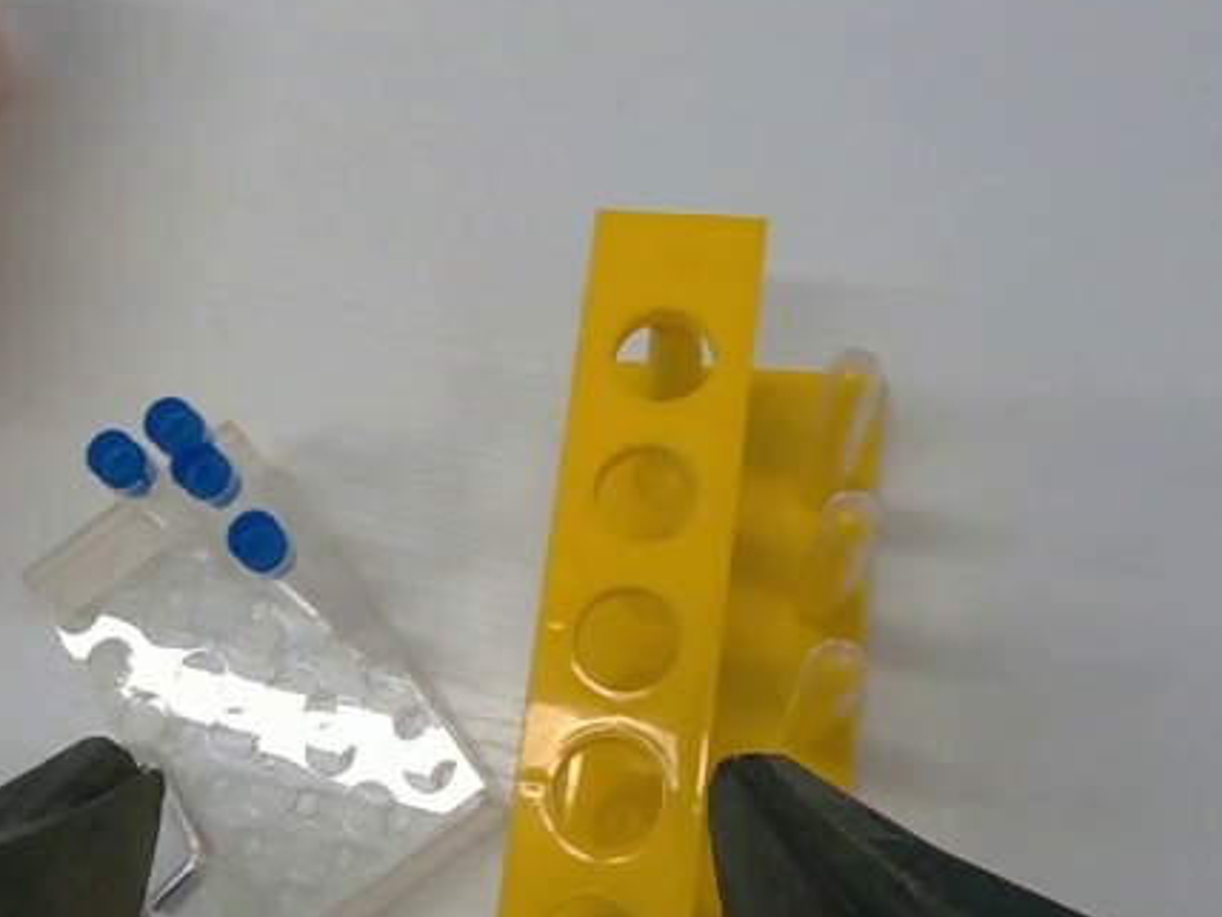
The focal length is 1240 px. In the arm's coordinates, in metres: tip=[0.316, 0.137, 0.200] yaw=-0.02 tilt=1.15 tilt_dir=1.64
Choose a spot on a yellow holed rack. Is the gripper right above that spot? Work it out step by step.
Yellow holed rack: at (712, 527)
Where the gripper would land: (533, 846)
Offset right in the image ≈ 0.039 m
Offset up in the image ≈ 0.065 m
Image right, in the arm's axes = (cos(yaw), sin(yaw)) = (cos(-0.02), sin(-0.02)) = (1.000, -0.020)
Image up, in the arm's axes = (-sin(yaw), cos(yaw)) = (0.020, 1.000)
Move = offset right · image right + offset up · image up = 0.039 · (1.000, -0.020) + 0.065 · (0.020, 1.000) = (0.040, 0.064) m
Goal = tip + move = (0.316, 0.137) + (0.040, 0.064) = (0.356, 0.201) m
Distance to move = √(0.040² + 0.064²) = 0.075 m
Lined up (within 0.02 m)? 0.075 ≥ 0.02, so no
